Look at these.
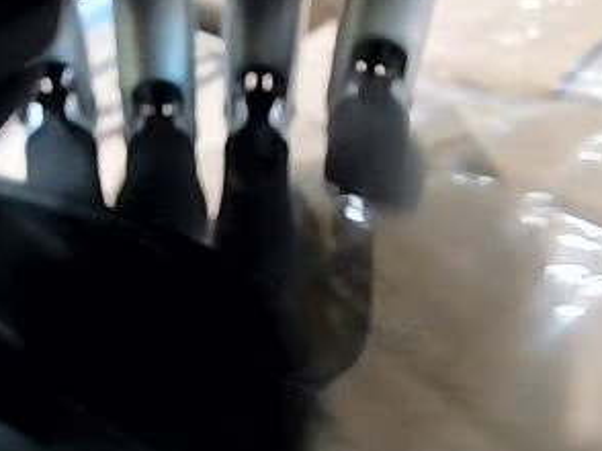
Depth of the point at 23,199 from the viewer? I'd say 0.10 metres.
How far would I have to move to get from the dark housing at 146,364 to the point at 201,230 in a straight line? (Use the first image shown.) 0.03 metres
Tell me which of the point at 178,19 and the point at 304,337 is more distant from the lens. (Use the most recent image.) It's the point at 304,337.
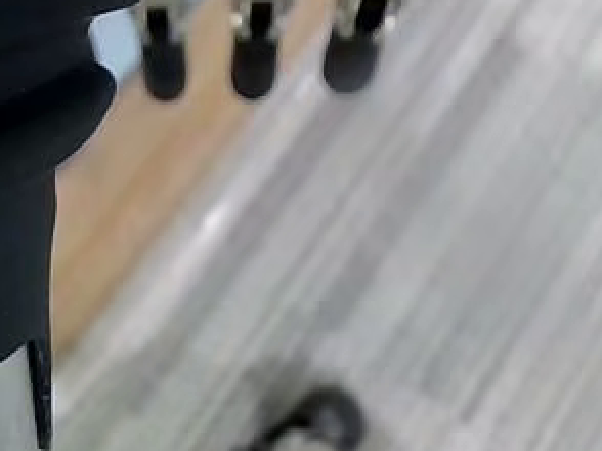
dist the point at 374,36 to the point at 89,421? Around 0.45 metres, point to point.
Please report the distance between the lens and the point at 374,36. I'd say 0.17 metres.
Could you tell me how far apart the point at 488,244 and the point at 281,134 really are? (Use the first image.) They're about 0.06 metres apart.
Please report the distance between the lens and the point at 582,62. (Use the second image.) Roughly 0.59 metres.
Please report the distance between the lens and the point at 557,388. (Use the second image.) The point at 557,388 sits about 0.54 metres away.
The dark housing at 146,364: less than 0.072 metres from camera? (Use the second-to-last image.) no
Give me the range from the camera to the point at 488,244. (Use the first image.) 0.17 metres.
